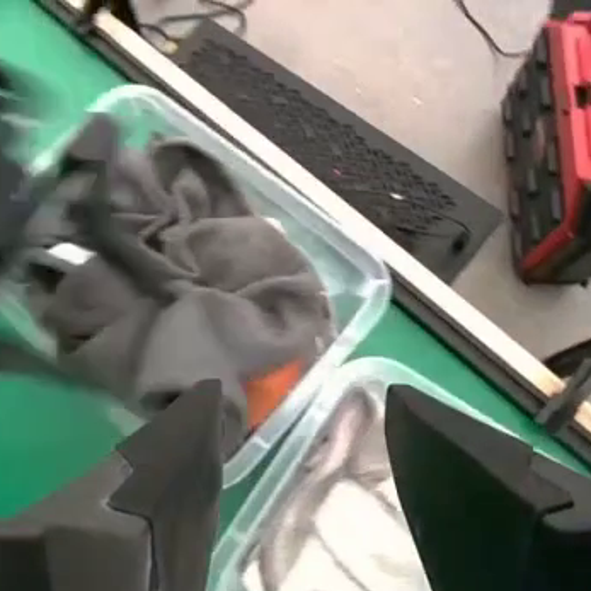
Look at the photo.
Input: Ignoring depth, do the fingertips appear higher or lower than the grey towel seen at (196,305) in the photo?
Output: lower
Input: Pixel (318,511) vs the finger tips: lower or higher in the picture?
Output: lower
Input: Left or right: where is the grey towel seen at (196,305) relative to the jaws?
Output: left
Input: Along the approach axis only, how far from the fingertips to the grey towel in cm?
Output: 19.2 centimetres
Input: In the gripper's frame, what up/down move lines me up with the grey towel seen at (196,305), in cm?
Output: down by 5.0 centimetres
